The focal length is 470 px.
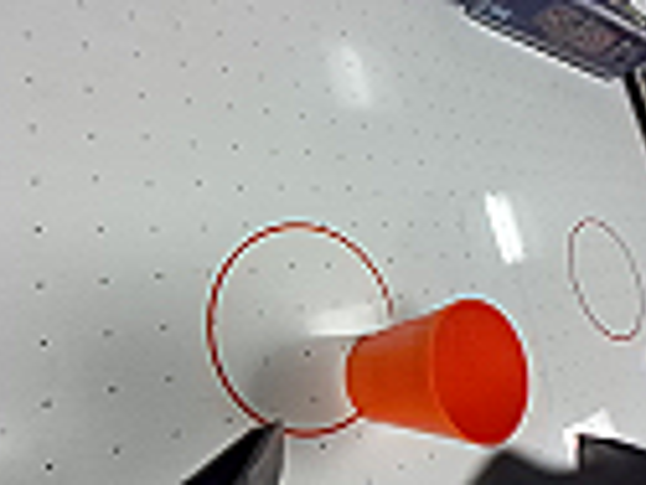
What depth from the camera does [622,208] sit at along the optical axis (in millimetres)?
530

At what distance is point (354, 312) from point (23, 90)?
0.220 meters

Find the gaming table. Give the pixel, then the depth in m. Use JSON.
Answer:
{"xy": [111, 157], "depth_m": 0.259}

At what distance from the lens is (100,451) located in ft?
0.720

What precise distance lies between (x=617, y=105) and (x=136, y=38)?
1.944 feet

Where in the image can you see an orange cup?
(441, 374)

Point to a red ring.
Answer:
[219, 291]

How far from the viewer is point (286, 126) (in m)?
0.323

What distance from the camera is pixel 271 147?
31.2 centimetres

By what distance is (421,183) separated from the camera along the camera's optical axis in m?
0.373

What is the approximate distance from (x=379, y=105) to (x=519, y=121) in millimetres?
184

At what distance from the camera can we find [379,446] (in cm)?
28.9

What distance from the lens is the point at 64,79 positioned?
0.259 m

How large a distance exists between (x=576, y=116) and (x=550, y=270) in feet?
0.729

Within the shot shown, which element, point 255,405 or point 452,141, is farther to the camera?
point 452,141

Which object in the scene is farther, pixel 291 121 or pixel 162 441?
pixel 291 121

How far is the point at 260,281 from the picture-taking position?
0.281m

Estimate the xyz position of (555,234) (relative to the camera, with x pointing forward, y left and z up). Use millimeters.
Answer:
(447, -228, 8)

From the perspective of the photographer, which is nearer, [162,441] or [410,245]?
[162,441]

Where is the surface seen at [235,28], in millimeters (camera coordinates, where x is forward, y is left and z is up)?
(325, 60, 147)
